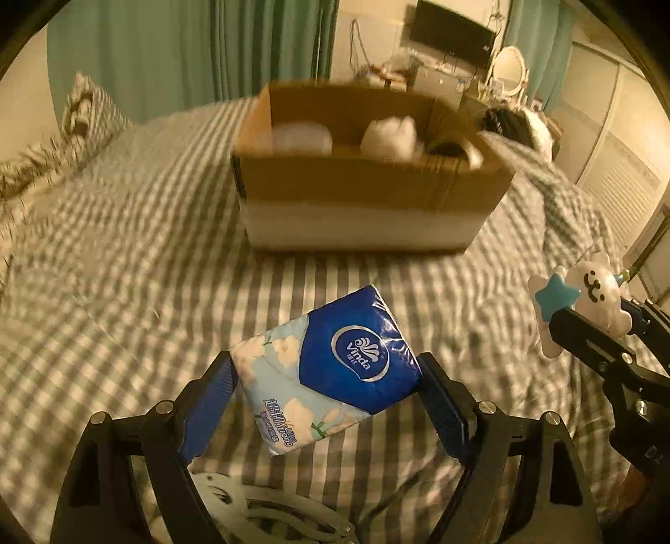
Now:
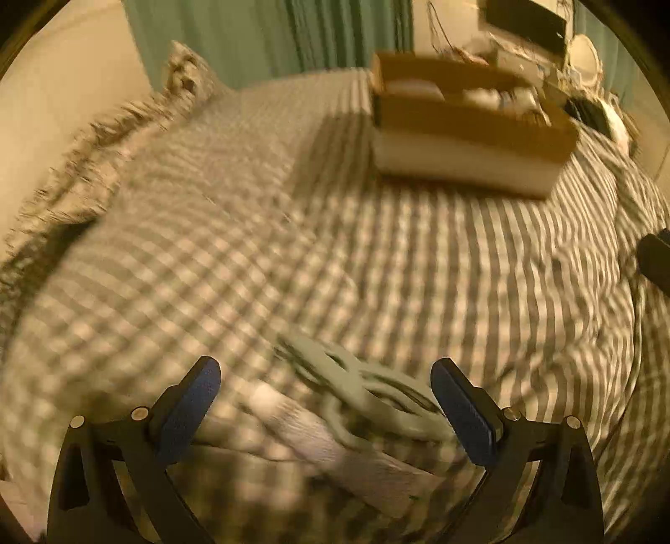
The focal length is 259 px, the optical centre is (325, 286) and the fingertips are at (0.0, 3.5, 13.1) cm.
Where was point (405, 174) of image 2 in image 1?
[285, 249]
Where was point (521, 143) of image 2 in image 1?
[435, 196]
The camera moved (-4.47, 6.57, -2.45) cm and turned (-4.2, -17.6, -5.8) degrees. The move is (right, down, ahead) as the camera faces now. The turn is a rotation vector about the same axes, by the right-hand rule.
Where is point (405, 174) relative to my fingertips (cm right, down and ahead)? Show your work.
Same point in image 1: (285, 249)
Lens distortion: too large to triangulate
Depth by eye ≈ 23.6 cm
Right of the camera ≈ 8.2 cm
Down from the camera ≈ -11.4 cm
From the fingertips = (right, down, depth) − fingertips = (8.2, -11.4, 23.6) − (0.0, 3.5, 13.1) = (8.2, -14.9, 10.5) cm
Is that point where the fingertips would close? no
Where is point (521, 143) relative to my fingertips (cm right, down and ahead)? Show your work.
Same point in image 1: (435, 196)
Lens distortion: too large to triangulate
Depth by eye ≈ 15.6 cm
Right of the camera ≈ 18.0 cm
Down from the camera ≈ -13.1 cm
From the fingertips = (right, down, depth) − fingertips = (18.0, -13.1, 15.6) − (0.0, 3.5, 13.1) = (18.0, -16.6, 2.5) cm
Is that point where the fingertips would close? no
